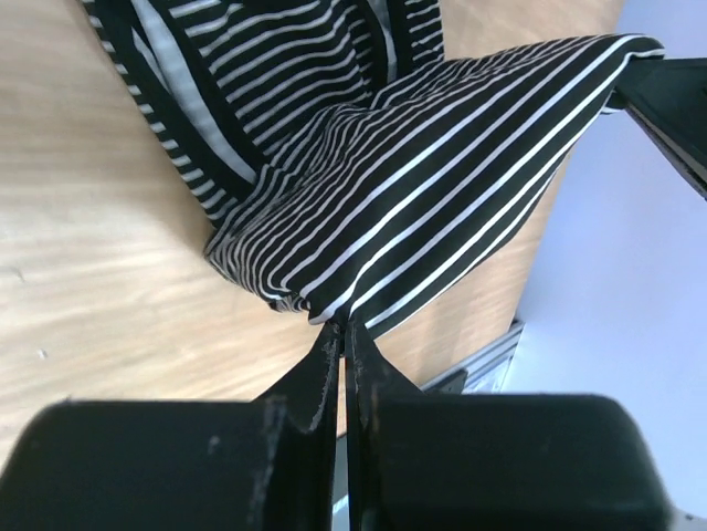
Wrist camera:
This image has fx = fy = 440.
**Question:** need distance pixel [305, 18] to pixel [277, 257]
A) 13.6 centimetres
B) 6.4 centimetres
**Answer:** A

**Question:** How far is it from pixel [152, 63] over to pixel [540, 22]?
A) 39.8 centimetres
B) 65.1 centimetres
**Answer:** A

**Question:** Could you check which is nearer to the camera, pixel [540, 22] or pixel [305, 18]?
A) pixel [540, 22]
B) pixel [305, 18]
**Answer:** B

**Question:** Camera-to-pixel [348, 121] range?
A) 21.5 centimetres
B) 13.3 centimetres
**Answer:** A

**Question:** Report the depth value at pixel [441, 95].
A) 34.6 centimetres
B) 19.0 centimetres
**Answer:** B

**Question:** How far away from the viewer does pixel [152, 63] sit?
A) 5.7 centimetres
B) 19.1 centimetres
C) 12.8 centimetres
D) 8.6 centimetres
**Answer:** B

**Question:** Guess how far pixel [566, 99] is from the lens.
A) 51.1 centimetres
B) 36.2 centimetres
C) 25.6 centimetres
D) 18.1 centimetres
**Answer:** D

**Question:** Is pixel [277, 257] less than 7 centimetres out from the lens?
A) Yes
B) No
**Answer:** B

